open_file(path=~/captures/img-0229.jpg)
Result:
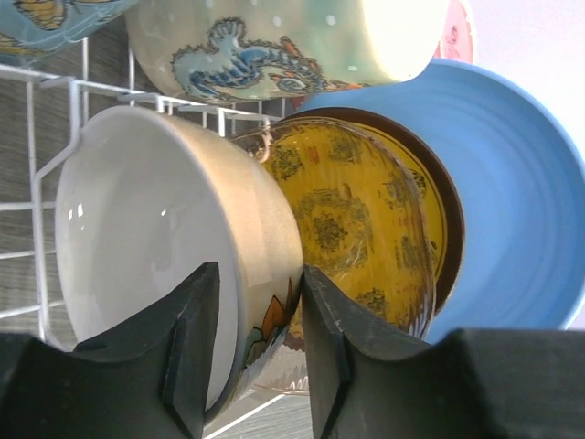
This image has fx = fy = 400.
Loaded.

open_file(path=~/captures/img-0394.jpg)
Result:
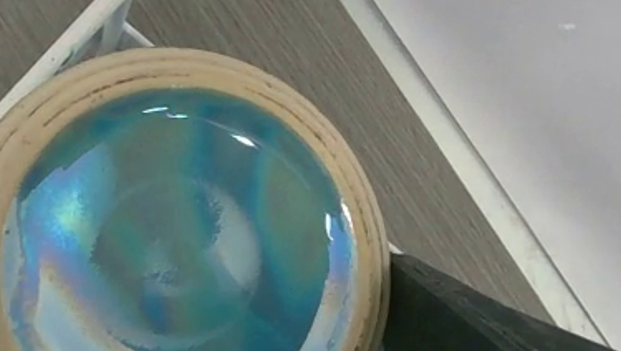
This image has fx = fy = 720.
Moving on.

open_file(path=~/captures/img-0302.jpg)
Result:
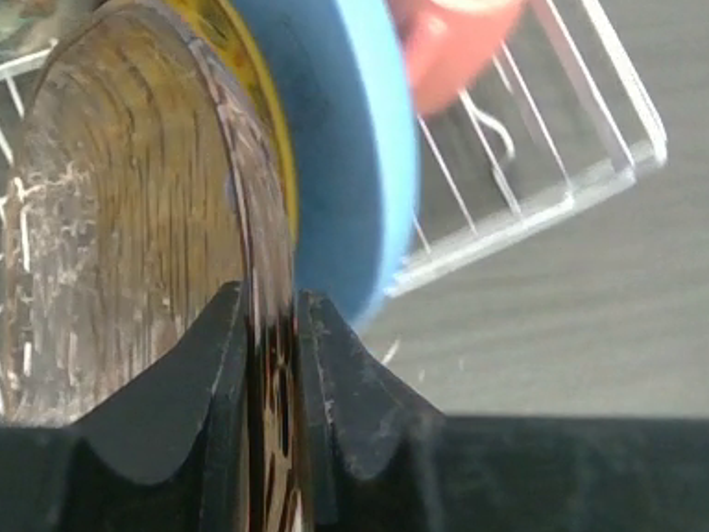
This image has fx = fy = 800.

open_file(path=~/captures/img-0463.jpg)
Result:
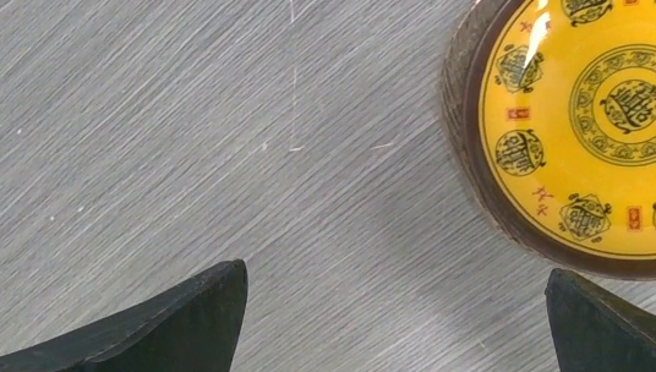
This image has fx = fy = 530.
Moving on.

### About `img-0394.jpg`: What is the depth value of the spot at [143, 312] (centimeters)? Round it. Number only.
12

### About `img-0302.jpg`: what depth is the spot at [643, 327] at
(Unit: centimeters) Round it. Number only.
47

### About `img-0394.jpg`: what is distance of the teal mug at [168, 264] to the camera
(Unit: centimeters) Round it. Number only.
12

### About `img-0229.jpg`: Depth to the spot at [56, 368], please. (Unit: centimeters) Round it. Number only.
4

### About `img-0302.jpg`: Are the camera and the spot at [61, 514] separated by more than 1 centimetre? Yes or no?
yes

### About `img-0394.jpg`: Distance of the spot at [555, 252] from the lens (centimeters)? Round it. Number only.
35

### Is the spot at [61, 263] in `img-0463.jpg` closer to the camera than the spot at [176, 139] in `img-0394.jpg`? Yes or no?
no

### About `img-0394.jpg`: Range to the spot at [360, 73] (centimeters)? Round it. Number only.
32

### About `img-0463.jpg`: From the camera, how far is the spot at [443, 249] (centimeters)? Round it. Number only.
27

